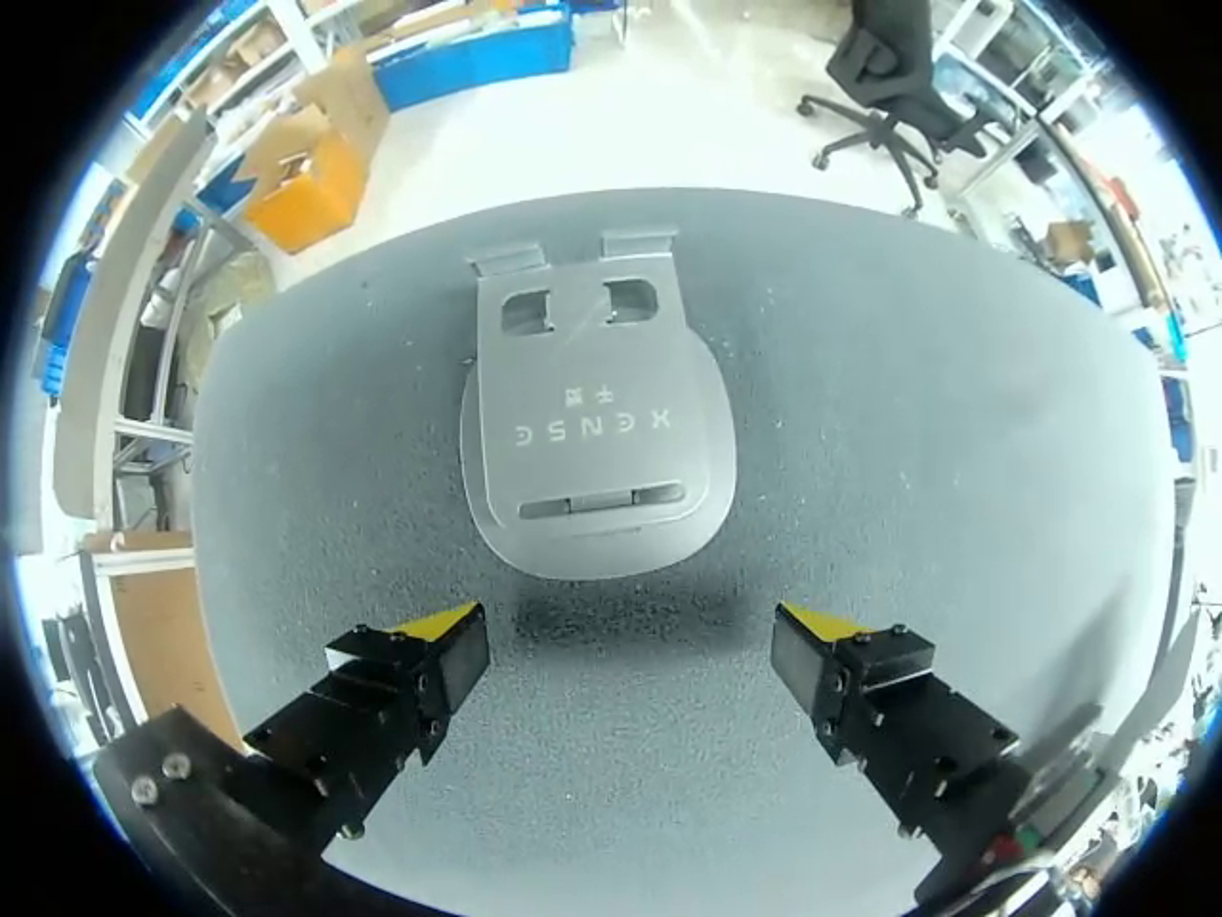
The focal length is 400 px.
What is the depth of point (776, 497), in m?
0.125
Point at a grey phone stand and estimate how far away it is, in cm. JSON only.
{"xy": [594, 449], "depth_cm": 10.4}
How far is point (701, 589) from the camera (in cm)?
12.2
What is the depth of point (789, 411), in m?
0.127
